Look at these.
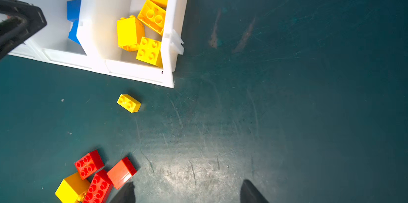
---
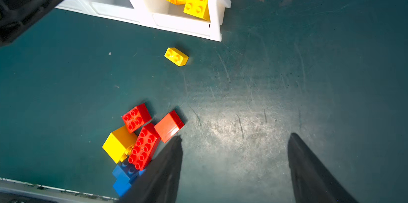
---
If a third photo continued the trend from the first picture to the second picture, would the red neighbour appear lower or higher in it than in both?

higher

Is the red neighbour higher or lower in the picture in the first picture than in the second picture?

lower

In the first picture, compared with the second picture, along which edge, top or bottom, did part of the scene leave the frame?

bottom

